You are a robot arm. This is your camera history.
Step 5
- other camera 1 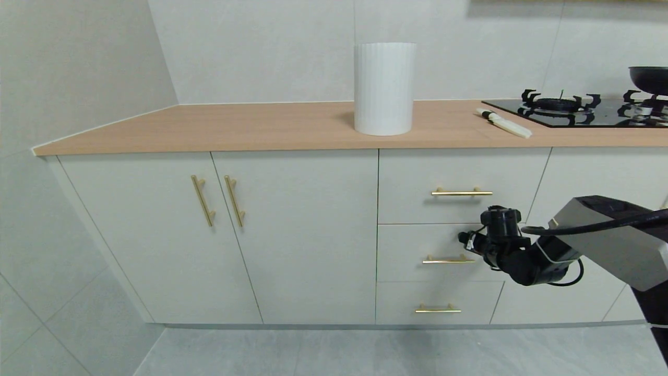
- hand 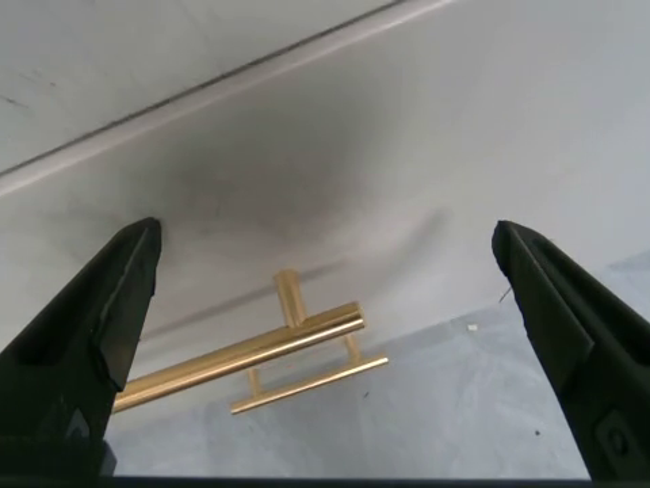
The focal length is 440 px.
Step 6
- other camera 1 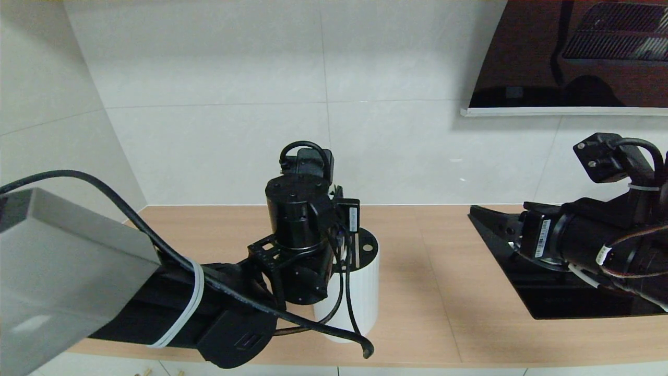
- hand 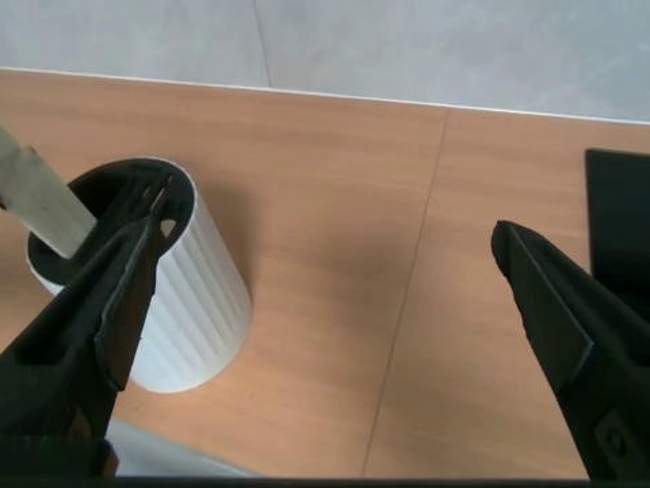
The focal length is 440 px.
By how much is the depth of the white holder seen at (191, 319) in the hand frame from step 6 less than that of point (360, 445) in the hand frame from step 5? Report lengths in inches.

7.1 inches.

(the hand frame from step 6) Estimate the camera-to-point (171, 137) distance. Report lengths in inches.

29.7 inches.

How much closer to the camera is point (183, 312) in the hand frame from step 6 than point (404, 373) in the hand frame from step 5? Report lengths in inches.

8.0 inches.

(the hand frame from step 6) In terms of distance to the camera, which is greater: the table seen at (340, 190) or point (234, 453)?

The table seen at (340, 190).

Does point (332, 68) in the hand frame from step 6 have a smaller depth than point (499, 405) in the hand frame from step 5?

Nope.

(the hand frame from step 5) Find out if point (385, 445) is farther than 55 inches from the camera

Nope.

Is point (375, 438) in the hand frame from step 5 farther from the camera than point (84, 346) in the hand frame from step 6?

Yep.

